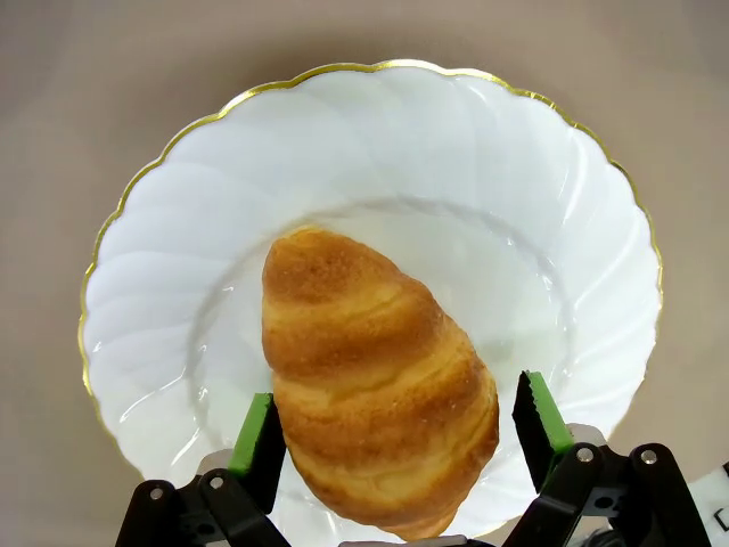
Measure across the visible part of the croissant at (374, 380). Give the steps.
True size ≈ 5.8 cm
Opposite edges: (277, 405), (476, 354)
Apparent size = √((476 − 277)² + (405 − 354)²) = 205 px
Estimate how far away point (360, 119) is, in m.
0.100
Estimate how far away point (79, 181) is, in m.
0.109
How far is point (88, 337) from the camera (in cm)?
11.8
